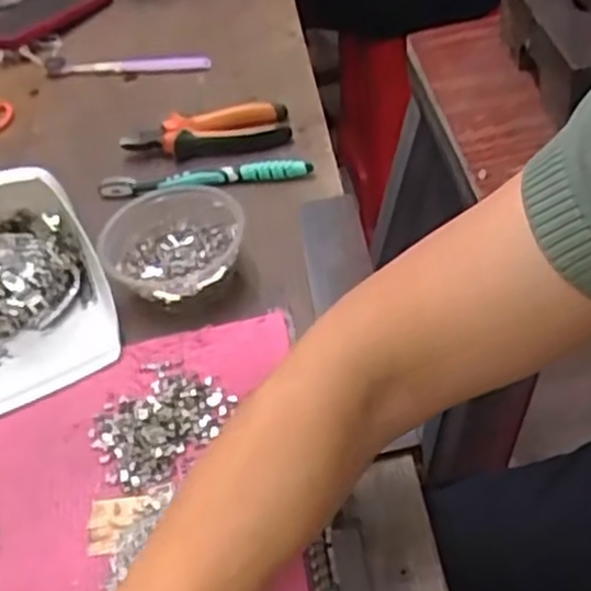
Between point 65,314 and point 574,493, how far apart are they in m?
0.397

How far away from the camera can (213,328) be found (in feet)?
1.875

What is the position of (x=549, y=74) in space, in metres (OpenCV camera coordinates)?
(0.233, -0.203, 0.728)

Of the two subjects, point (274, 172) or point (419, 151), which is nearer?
point (274, 172)

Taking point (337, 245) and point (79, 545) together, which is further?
point (337, 245)

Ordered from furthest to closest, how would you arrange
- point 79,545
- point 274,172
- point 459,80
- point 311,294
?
point 459,80, point 274,172, point 311,294, point 79,545

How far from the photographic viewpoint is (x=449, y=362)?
38.1 centimetres

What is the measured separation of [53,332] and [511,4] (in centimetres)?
54.0

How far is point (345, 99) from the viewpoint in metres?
1.505

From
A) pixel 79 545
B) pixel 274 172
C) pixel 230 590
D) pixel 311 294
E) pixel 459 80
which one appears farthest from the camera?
pixel 459 80

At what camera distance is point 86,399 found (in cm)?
54.6

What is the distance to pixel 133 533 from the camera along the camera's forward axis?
472 mm

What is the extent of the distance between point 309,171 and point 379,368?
1.141 feet

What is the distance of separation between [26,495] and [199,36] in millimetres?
569

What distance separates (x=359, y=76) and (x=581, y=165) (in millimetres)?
1176

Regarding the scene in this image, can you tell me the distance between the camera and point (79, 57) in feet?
2.944

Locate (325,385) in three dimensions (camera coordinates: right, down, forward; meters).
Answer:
(0.014, 0.042, 0.378)

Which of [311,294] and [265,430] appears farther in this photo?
[311,294]

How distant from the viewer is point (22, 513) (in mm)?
496

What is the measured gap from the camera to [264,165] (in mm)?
693

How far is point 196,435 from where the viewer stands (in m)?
0.511

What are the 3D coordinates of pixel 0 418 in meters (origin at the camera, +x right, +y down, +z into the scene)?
(-0.196, 0.082, 0.547)

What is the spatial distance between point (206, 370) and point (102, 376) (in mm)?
73
